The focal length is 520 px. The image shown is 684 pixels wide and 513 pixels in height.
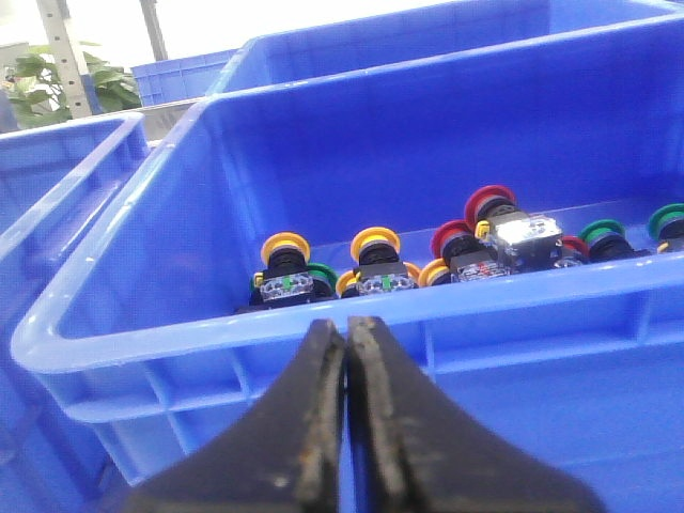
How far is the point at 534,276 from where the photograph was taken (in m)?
0.169

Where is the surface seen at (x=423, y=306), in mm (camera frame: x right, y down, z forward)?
(25, 23, 164)

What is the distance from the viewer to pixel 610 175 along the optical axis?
18.76 inches

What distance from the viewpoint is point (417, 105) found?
1.448ft

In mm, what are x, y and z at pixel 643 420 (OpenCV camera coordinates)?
(111, 69, 195)

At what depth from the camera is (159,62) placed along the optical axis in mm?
1448

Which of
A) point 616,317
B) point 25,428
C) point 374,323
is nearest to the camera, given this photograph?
point 374,323

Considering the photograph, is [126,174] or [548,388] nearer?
[548,388]

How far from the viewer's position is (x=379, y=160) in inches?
18.31

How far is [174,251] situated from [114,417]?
142 mm

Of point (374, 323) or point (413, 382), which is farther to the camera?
point (374, 323)

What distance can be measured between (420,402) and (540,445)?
147 millimetres

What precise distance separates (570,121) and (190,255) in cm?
33.2

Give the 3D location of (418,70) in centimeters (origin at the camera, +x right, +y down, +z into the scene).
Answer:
(6.1, -13.2, 42.7)

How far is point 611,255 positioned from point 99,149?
14.79 inches

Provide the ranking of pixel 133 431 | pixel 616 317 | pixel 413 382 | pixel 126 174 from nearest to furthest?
pixel 413 382 → pixel 616 317 → pixel 133 431 → pixel 126 174

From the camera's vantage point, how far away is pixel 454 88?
43.5 cm

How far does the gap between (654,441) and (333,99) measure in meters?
0.329

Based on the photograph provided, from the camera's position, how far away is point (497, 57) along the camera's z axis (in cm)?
42.4

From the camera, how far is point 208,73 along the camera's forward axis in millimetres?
1453

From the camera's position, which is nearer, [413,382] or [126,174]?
[413,382]

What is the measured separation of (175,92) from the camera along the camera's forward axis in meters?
1.475

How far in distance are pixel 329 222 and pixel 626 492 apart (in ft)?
1.079
